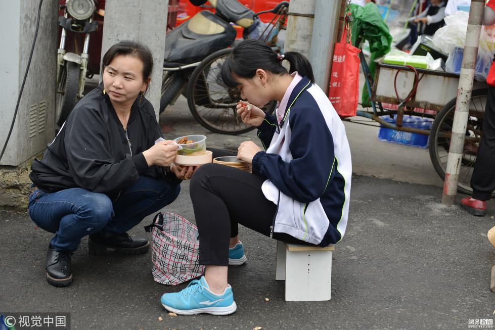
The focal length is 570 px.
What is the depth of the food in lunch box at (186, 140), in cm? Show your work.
Opposite edges: (176, 141), (193, 141)
True size ≈ 9.2 cm
Size in the image = 193 − 176 = 17 px
Distance from the camera = focal length × true size ÷ size in the image = 570 × 9.2 ÷ 17 = 308.5 cm
